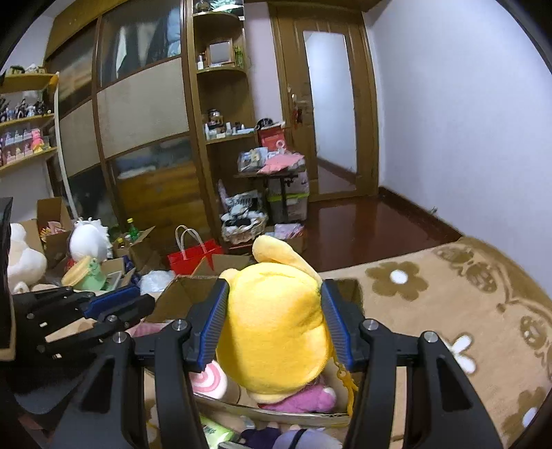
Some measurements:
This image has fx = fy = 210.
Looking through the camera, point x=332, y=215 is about 6 feet away.
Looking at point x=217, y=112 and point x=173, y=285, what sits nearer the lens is point x=173, y=285.
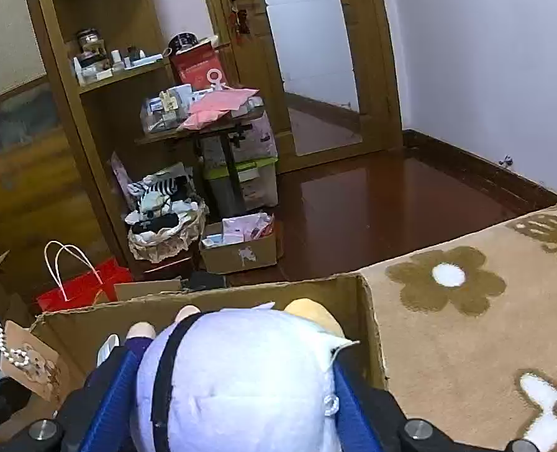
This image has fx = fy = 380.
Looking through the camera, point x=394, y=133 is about 7 feet away.
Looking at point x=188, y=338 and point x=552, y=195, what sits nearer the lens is point x=188, y=338.
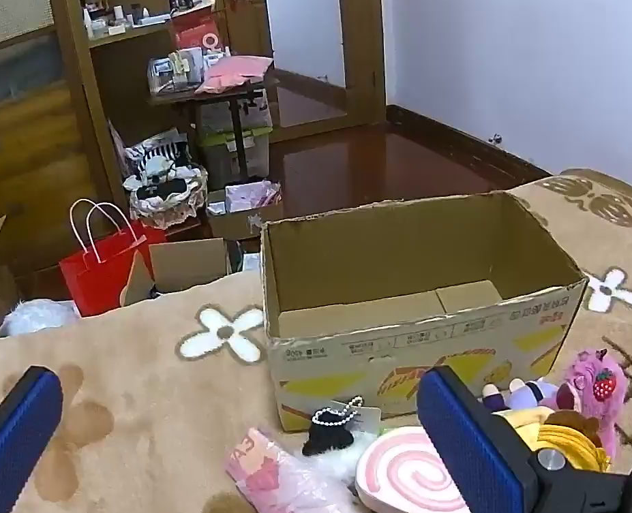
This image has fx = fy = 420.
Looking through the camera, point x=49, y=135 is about 4 feet away.
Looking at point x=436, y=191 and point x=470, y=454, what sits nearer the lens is point x=470, y=454.
